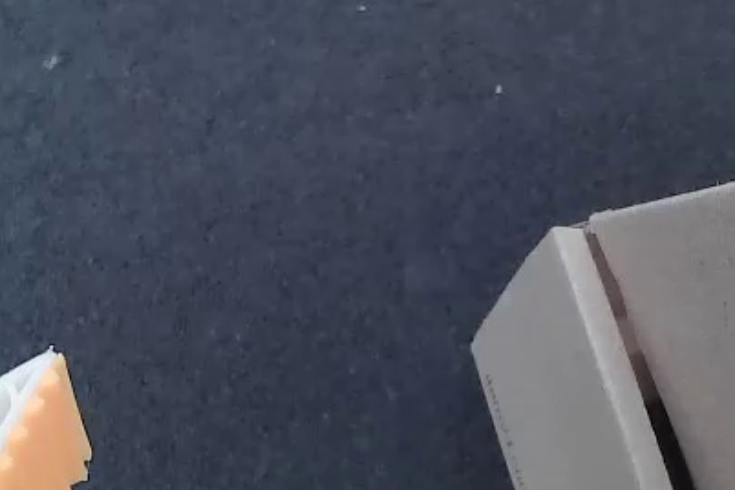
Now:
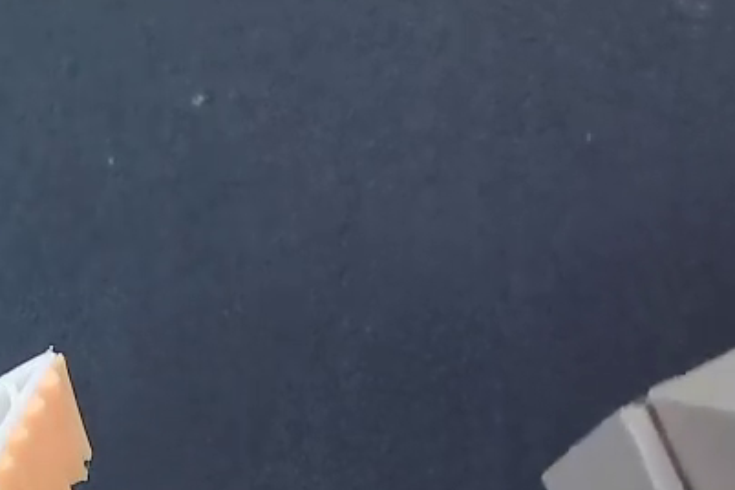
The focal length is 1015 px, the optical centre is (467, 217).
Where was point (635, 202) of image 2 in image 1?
[550, 184]
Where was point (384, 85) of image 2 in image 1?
[260, 58]
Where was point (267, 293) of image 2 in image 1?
[126, 302]
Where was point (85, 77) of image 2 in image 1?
out of view
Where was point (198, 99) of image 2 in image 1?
[54, 83]
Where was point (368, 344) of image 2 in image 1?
[239, 359]
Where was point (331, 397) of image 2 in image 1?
[198, 422]
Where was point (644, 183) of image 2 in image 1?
[561, 163]
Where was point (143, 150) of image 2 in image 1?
out of view
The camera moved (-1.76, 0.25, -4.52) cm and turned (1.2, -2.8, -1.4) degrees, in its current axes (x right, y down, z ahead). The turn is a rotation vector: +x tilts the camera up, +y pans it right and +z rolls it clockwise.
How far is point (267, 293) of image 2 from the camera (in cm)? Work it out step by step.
In image 1: (126, 302)
Lens distortion: too large to triangulate
Depth by eye ≈ 30.2 cm
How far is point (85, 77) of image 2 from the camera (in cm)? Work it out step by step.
In image 1: out of view, so can't triangulate
Depth by eye ≈ 32.2 cm
